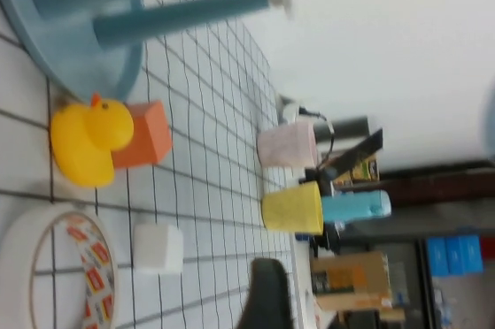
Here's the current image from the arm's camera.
<question>If the camera panned right, would the yellow duck's distance from the centre of the view grow?</question>
<answer>yes</answer>
<question>If you were aiming the camera, would you swing it left or right to put the tape roll dead centre?</question>
<answer>left</answer>
<question>Quick one: tapping the white cube at x=159, y=248 to move it farther from the tape roll. left or right side, as seen in the image?</question>
<answer>left</answer>
<question>Rejecting the object shown lower in the frame, which of the orange block at x=145, y=133 or the tape roll would be chosen?</question>
<answer>the orange block</answer>
